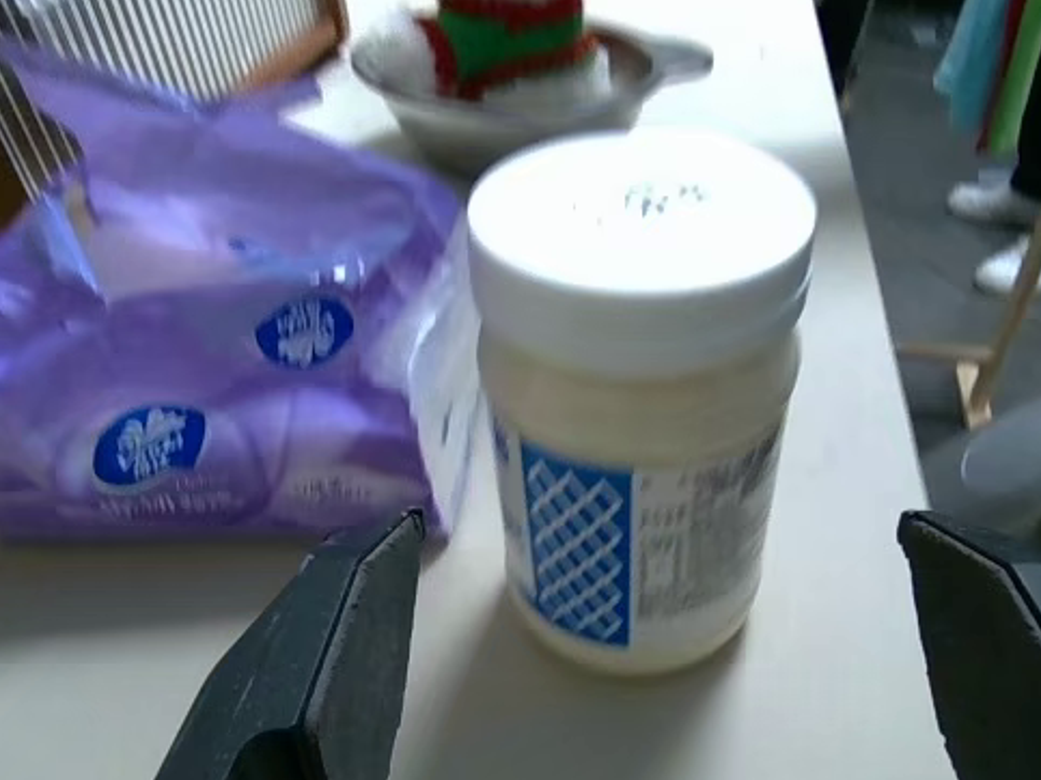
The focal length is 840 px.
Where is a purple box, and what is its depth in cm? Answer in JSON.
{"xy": [186, 382], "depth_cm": 17.5}
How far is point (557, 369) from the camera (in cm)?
12.3
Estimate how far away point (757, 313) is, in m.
0.120
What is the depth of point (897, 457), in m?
0.217
